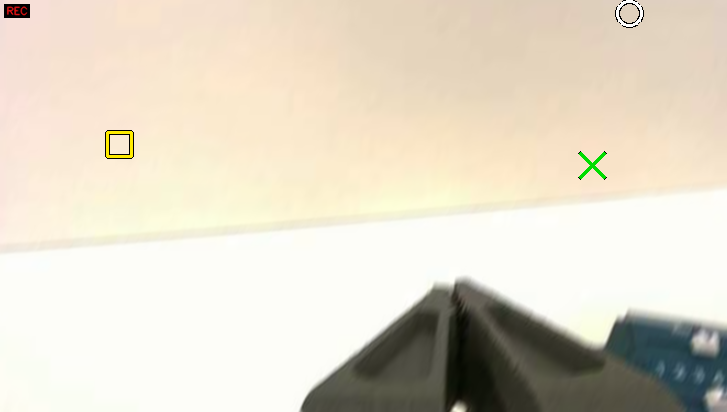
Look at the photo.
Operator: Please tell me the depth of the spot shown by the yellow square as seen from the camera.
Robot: 634mm
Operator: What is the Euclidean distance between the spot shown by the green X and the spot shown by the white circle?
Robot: 198mm
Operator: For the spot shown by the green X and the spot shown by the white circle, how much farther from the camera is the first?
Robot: 114mm
